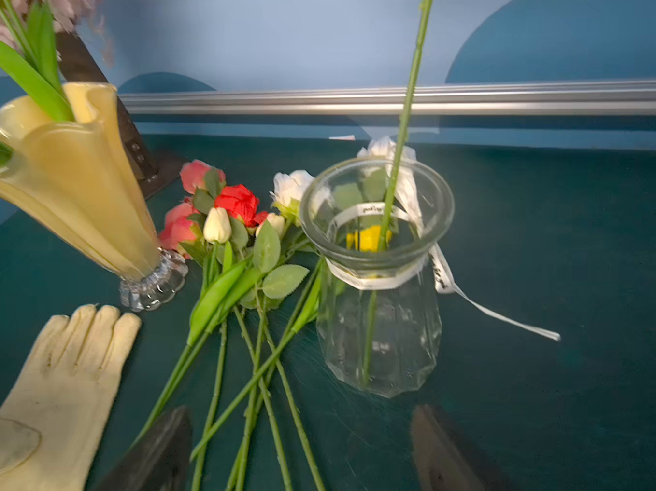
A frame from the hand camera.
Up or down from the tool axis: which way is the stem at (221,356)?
down
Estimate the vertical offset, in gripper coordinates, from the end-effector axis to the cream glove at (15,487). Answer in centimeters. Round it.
down by 24
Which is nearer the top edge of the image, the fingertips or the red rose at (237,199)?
the red rose at (237,199)
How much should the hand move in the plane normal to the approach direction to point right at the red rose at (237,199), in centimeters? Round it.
left by 8, down by 6
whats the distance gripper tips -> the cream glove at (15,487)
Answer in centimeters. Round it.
37
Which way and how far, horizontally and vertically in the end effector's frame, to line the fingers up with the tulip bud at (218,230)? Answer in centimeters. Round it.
left by 10, down by 8
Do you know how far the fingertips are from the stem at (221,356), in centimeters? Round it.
28
